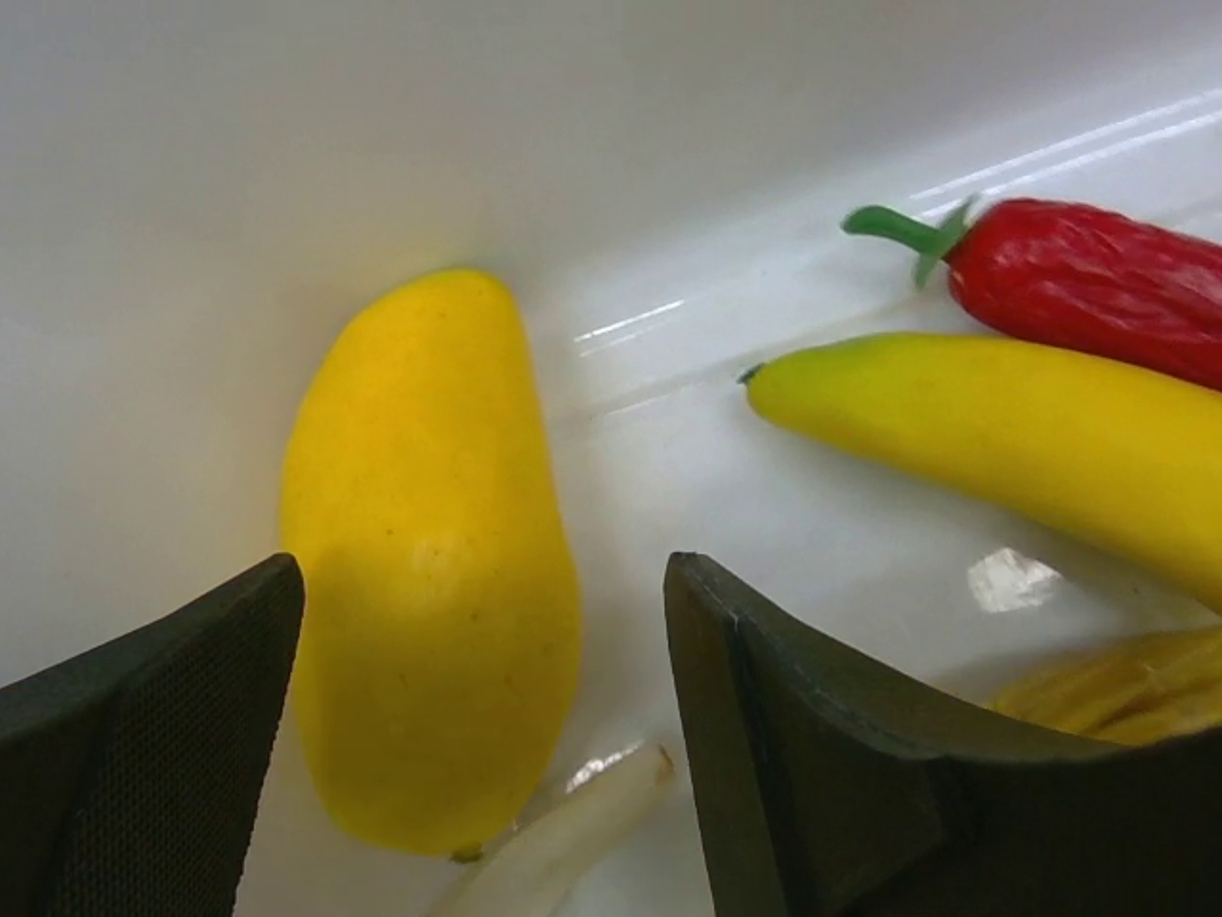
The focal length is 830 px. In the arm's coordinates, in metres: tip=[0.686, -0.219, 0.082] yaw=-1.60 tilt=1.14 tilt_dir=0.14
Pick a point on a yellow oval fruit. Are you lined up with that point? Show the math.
Yellow oval fruit: at (440, 654)
Going straight down, the gripper lands at: (499, 576)
Gap right in the image ≈ -0.010 m
Gap up in the image ≈ -0.014 m
Image right, in the arm's axes = (cos(yaw), sin(yaw)) = (cos(-1.60), sin(-1.60)) = (-0.029, -1.000)
Image up, in the arm's axes = (-sin(yaw), cos(yaw)) = (1.000, -0.029)
Move = gap right * image right + gap up * image up = -0.010 * (-0.029, -1.000) + (-0.014) * (1.000, -0.029) = (-0.014, 0.010) m
New position = tip + move = (0.686, -0.219) + (-0.014, 0.010) = (0.672, -0.209) m
Length of the move = sqrt((-0.014)^2 + 0.010^2) = 0.017 m
Lined up (within 0.02 m)? 0.017 < 0.02, so yes
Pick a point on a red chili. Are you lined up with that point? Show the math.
Red chili: at (1074, 277)
Going straight down, the gripper lands at: (499, 576)
Gap right in the image ≈ 0.106 m
Gap up in the image ≈ 0.051 m
Image right, in the arm's axes = (cos(yaw), sin(yaw)) = (cos(-1.60), sin(-1.60)) = (-0.029, -1.000)
Image up, in the arm's axes = (-sin(yaw), cos(yaw)) = (1.000, -0.029)
Move = gap right * image right + gap up * image up = 0.106 * (-0.029, -1.000) + 0.051 * (1.000, -0.029) = (0.048, -0.107) m
New position = tip + move = (0.686, -0.219) + (0.048, -0.107) = (0.734, -0.326) m
Length of the move = sqrt(0.048^2 + (-0.107)^2) = 0.117 m
Lined up (within 0.02 m)? 0.117 >= 0.02, so no
